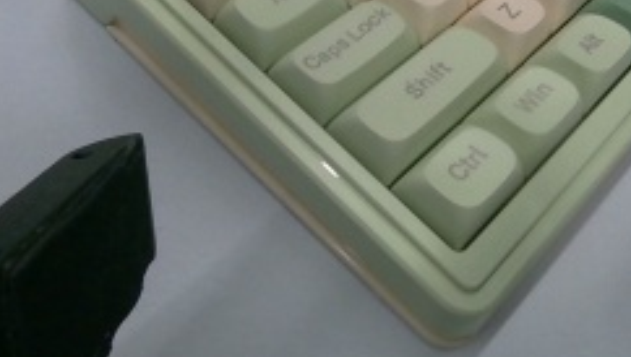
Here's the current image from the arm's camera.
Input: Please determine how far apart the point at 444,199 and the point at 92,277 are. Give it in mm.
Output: 63 millimetres.
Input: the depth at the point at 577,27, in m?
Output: 0.129 metres.
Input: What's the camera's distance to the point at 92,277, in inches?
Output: 3.0 inches.
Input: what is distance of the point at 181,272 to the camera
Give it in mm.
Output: 129 millimetres.
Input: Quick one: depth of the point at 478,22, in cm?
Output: 12.8 centimetres.
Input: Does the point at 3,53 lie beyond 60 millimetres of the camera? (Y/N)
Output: Y.
